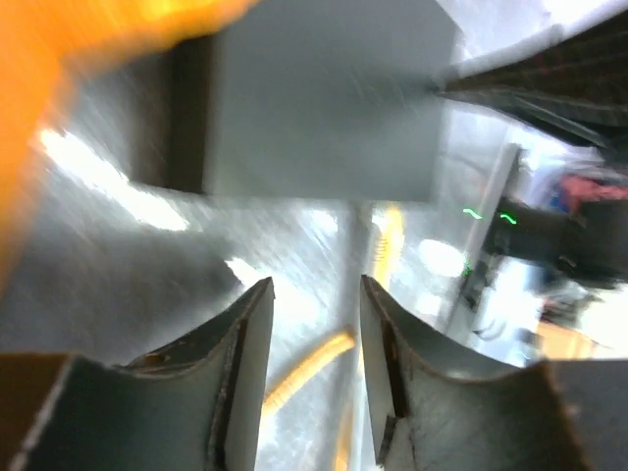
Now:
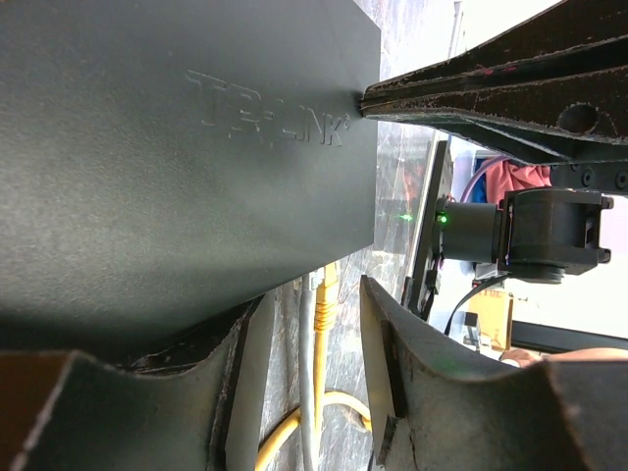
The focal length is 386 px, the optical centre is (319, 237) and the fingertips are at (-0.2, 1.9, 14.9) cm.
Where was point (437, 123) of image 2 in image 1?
[496, 105]
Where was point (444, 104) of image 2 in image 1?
[500, 82]
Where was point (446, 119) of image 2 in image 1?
[504, 100]
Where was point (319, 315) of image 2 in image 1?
[378, 249]
